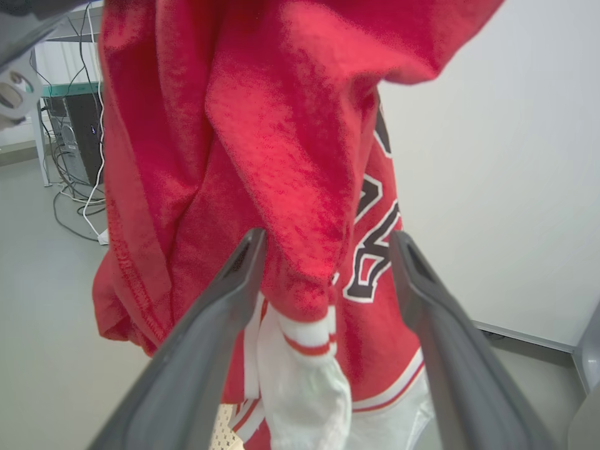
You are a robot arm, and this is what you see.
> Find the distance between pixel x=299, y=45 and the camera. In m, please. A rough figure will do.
The camera is 0.09 metres from pixel x=299, y=45.
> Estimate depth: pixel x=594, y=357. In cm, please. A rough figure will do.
Approximately 53 centimetres.
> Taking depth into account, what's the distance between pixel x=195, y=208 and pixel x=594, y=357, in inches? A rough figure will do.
Roughly 31 inches in a straight line.
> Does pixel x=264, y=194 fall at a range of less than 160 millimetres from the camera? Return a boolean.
True
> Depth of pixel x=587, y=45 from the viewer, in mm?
Roughly 387 millimetres.
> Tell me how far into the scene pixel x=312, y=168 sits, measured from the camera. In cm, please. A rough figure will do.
It's roughly 10 centimetres from the lens.
